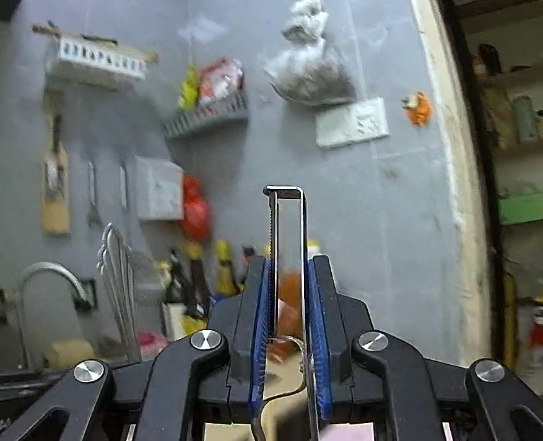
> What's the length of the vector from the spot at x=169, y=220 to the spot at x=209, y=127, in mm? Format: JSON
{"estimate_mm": 288}
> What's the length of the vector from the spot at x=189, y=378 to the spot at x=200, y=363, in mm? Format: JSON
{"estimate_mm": 5}
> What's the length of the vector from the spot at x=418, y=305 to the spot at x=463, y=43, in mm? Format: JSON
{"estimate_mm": 1276}
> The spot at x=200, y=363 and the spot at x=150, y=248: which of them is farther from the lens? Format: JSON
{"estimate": "spot at x=150, y=248"}
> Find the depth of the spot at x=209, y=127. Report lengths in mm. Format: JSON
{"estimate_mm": 1024}
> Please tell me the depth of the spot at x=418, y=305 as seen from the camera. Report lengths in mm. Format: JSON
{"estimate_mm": 762}
